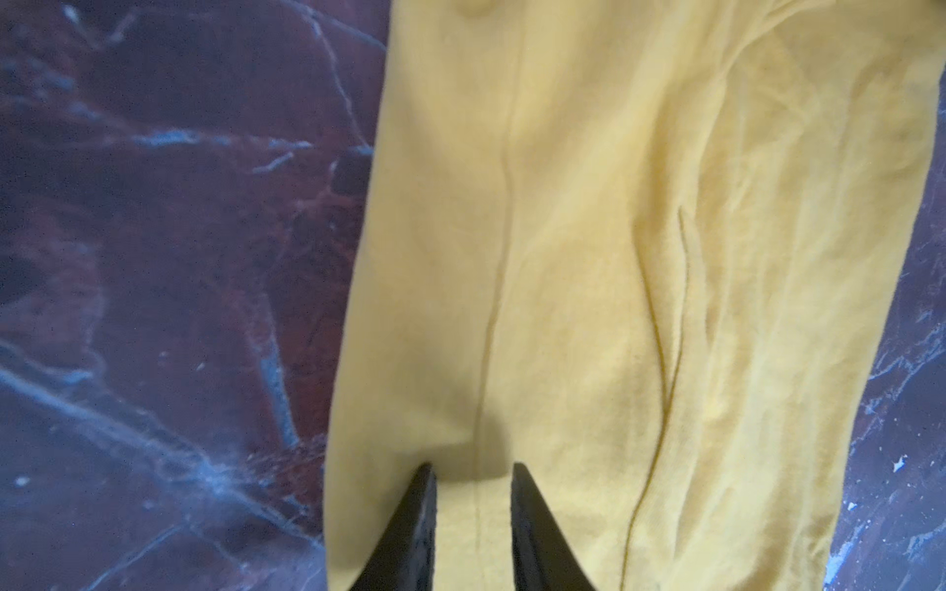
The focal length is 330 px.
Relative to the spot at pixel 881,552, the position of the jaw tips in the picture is higher.
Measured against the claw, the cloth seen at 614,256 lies right.
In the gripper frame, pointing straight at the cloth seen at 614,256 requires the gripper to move up.
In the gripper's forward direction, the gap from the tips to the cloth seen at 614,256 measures 33 millimetres.
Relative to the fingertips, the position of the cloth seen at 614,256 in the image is higher.
